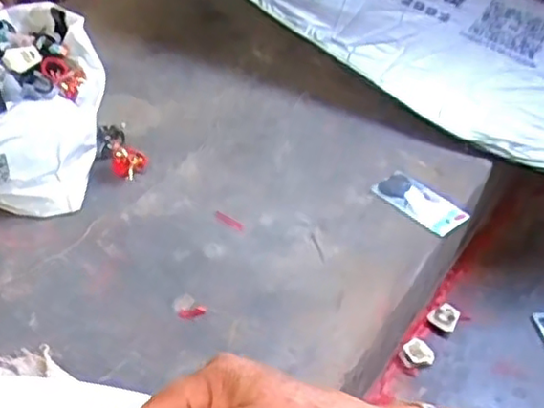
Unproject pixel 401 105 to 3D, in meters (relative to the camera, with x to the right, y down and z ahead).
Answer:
(0.233, -0.179, 1.215)

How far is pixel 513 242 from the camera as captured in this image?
4.259 ft

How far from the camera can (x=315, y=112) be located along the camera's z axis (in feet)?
3.90

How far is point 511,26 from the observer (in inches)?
51.93

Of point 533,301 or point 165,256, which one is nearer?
point 165,256

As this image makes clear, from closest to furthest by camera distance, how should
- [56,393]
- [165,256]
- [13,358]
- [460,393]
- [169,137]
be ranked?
[56,393] < [13,358] < [165,256] < [460,393] < [169,137]

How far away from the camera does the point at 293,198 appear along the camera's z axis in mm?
1019

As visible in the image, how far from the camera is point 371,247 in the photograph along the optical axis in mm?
941

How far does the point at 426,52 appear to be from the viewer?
126.3 cm

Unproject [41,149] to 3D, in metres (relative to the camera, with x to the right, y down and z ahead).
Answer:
(-0.327, -0.077, 0.911)

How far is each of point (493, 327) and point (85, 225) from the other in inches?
26.71

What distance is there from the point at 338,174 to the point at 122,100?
0.41 metres

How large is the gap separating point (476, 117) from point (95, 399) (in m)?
0.84

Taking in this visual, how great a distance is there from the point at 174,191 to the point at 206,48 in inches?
22.39

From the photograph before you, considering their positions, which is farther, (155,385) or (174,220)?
(174,220)

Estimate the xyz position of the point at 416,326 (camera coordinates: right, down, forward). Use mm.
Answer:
(233, 198, 1080)

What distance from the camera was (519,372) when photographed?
3.408 feet

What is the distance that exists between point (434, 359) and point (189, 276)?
429mm

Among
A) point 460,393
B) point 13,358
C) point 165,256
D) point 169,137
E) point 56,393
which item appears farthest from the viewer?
point 169,137

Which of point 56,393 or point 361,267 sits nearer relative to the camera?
point 56,393

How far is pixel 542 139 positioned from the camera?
115.5cm

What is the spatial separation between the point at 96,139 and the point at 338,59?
0.51 m

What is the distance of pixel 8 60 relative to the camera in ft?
3.16
